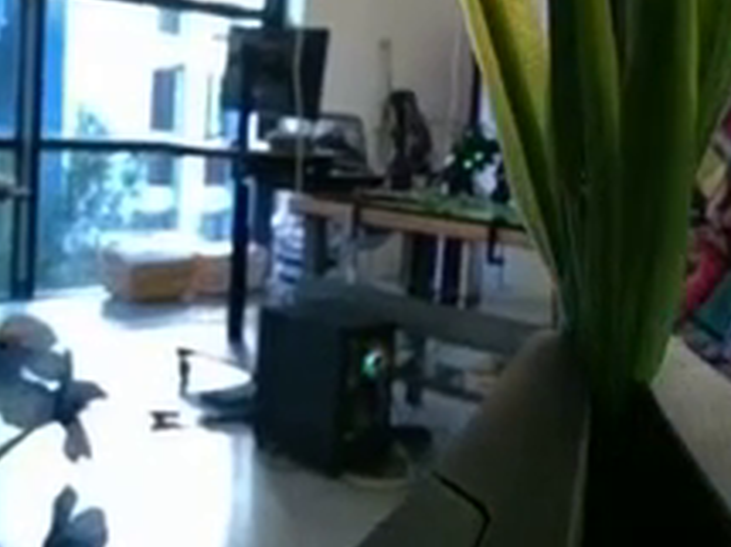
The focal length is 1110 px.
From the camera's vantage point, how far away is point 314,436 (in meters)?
3.57

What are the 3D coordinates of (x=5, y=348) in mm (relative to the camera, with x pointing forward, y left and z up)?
(313, 95, -19)

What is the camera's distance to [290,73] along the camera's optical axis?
4.12m

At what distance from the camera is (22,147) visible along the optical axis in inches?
196.57

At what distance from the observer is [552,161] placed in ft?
0.33

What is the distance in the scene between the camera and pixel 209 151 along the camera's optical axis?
18.115 ft

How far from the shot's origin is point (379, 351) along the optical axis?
3565 millimetres

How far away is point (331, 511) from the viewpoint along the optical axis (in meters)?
3.25

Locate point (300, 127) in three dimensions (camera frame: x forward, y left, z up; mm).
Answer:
(4110, 224, 543)

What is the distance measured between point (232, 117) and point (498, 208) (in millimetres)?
1236

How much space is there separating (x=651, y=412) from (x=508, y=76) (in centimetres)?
3.4

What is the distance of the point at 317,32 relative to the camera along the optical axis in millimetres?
4144

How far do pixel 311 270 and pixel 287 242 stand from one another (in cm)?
17.6

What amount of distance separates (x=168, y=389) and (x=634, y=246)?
417.7 centimetres

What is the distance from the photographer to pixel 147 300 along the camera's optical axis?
17.618ft

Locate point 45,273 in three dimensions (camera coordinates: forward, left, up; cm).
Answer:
(514.2, 139.3, 1.0)
